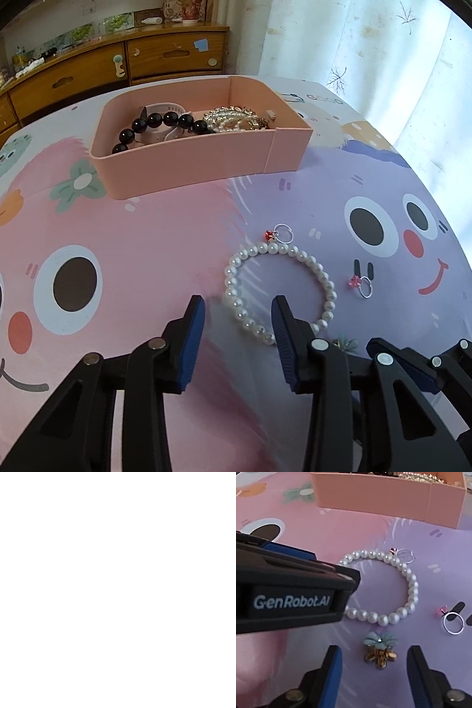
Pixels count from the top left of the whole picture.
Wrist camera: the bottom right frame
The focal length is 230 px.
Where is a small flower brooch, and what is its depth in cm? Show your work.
Position in the image: (380, 650)
Edge pixels: (379, 635), (379, 669)
Size in pixels = 669 - 635 = 34 px
Physical size ≈ 2.2 cm
Depth = focal length · physical size / size in pixels = 230 · 2.2 / 34 = 14.9 cm
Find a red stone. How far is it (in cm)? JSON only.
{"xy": [405, 555], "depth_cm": 20.5}
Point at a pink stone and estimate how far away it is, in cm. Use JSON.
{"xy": [452, 622], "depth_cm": 16.0}
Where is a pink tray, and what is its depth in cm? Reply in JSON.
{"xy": [391, 498], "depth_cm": 23.0}
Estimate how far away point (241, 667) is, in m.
0.136
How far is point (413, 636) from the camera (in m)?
0.153
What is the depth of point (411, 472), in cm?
31.4
